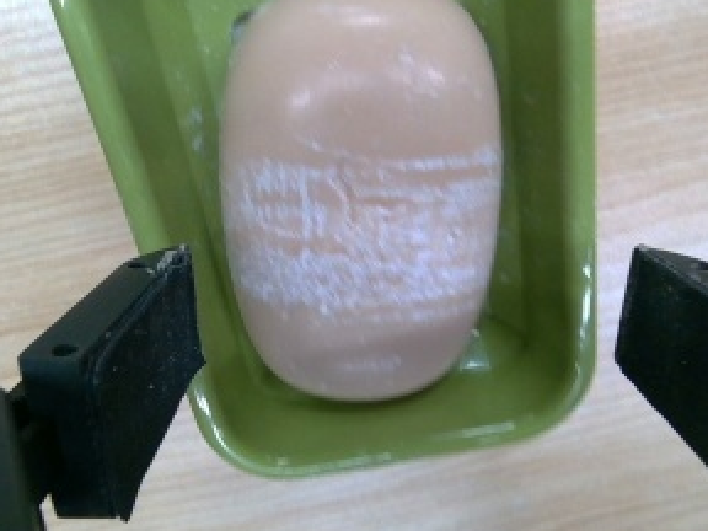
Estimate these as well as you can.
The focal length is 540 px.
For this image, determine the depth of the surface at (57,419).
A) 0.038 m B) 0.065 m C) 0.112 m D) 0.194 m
B) 0.065 m
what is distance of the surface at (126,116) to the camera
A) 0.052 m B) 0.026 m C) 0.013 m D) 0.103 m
D) 0.103 m
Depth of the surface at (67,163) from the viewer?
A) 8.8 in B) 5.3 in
B) 5.3 in
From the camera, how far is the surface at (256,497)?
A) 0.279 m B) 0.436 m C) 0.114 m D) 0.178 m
D) 0.178 m
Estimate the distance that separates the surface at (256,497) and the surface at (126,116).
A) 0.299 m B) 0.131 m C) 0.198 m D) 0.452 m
B) 0.131 m
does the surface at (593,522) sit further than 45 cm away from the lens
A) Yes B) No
B) No
